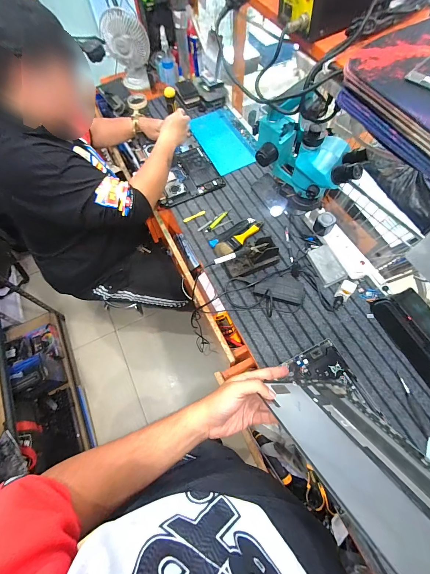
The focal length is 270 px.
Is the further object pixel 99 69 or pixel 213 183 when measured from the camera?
pixel 99 69

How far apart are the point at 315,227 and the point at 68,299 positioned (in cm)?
147.3

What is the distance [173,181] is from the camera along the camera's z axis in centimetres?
101.8

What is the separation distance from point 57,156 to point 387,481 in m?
0.919

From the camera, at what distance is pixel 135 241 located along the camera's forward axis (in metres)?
1.185

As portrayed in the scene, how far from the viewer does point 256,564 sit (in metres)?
0.233

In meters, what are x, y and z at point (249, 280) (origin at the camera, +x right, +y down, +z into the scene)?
(0.104, -0.019, 0.809)

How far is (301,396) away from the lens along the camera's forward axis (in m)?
0.421

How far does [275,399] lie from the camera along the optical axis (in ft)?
1.282

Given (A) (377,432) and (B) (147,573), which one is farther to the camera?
(A) (377,432)

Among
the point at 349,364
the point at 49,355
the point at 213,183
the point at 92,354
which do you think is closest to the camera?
the point at 349,364

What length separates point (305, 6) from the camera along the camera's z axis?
0.415 m

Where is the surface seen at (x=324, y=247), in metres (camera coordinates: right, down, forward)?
(0.339, -0.122, 0.838)

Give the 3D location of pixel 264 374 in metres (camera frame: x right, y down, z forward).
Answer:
(0.078, 0.138, 0.428)

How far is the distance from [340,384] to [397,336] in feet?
1.187

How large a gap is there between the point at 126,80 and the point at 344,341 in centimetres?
148.1

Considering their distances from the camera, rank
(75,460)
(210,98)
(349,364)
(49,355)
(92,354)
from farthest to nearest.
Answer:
1. (92,354)
2. (49,355)
3. (210,98)
4. (349,364)
5. (75,460)

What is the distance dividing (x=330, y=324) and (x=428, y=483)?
0.472 m

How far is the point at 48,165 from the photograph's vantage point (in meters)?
0.709

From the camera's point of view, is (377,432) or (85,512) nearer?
(85,512)

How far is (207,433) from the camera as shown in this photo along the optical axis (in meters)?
0.384

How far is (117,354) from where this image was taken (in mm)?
1554

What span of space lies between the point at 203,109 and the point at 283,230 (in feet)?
2.405
